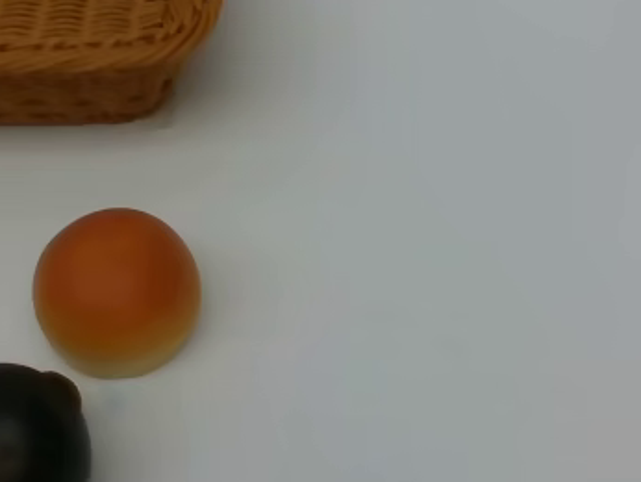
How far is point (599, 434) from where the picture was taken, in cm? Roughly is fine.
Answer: 44
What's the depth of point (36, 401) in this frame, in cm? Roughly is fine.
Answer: 38
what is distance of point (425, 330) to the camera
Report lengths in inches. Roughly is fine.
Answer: 18
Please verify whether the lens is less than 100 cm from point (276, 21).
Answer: yes
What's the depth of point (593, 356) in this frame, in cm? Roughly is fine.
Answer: 46
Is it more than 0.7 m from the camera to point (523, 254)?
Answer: no
